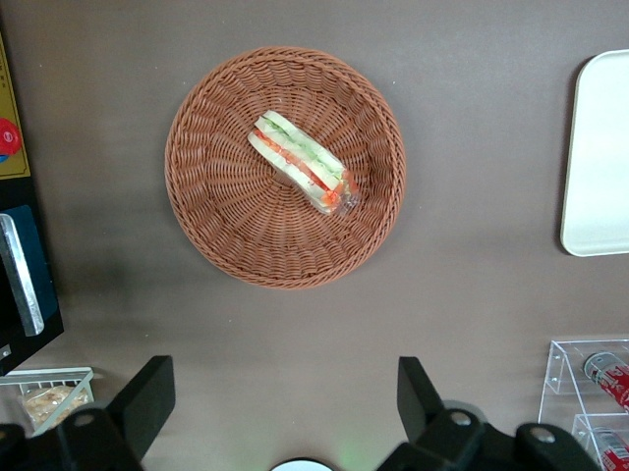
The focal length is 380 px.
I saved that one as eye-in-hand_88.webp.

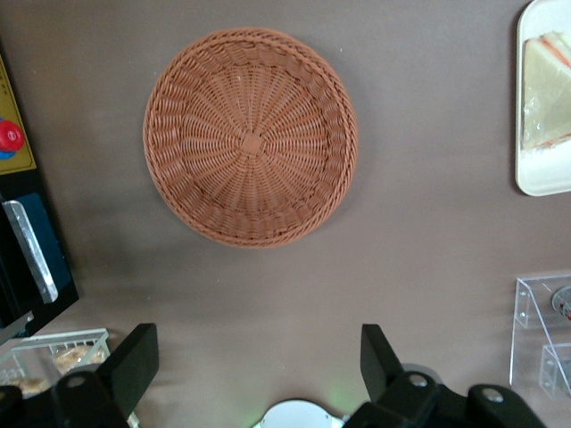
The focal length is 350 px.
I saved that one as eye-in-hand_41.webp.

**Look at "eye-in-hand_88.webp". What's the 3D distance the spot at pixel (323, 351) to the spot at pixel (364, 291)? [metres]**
0.120 m

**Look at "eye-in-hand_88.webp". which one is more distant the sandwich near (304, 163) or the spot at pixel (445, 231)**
The spot at pixel (445, 231)

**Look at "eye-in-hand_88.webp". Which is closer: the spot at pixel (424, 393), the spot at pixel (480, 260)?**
The spot at pixel (424, 393)

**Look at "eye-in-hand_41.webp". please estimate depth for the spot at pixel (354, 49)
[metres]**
0.470 m

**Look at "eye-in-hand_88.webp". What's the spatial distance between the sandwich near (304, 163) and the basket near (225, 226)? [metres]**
0.173 m

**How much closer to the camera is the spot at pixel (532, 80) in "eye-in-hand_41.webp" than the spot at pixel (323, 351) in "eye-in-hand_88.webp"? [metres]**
0.132 m

